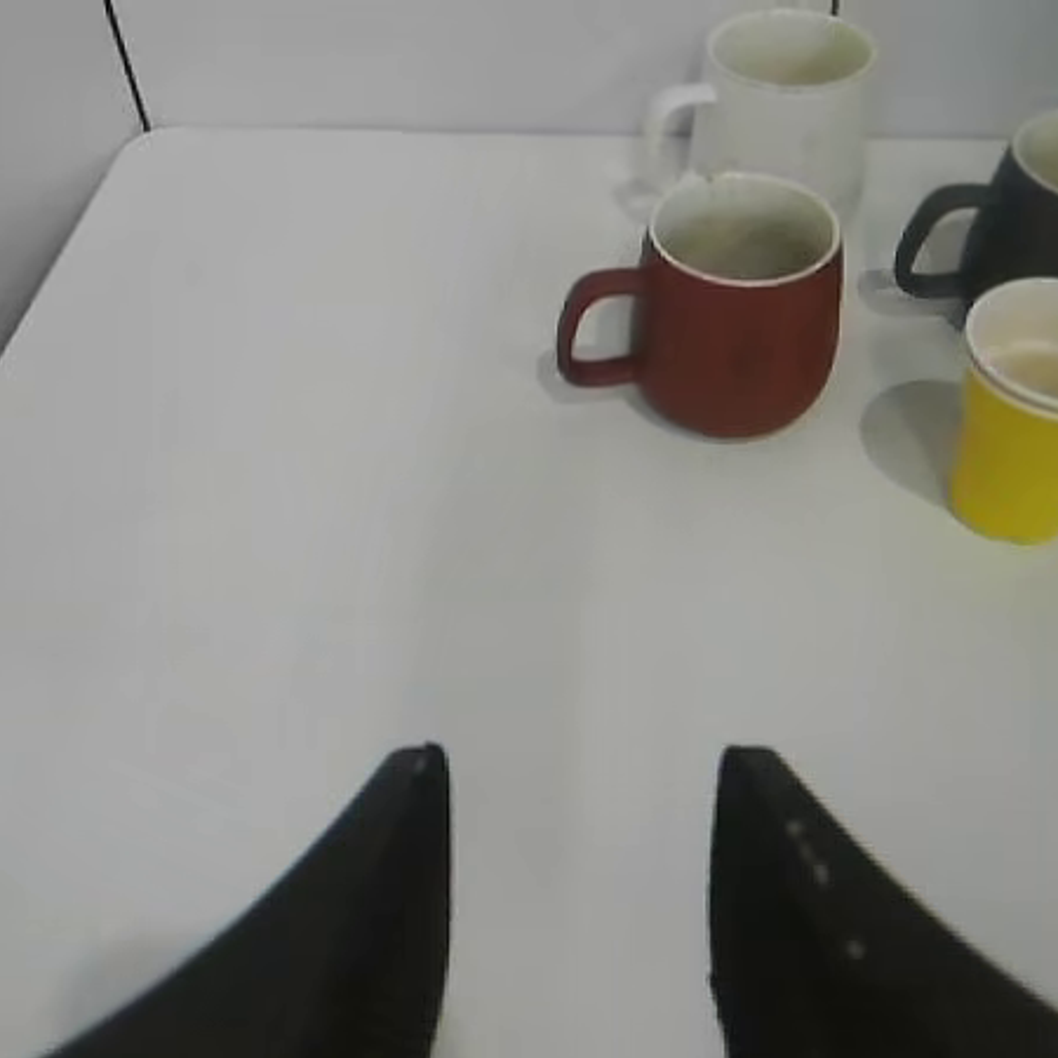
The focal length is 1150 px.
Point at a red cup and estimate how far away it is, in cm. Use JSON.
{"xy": [732, 288], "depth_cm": 44.1}
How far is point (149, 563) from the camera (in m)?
0.45
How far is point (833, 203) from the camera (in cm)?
58.2
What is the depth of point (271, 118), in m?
0.68
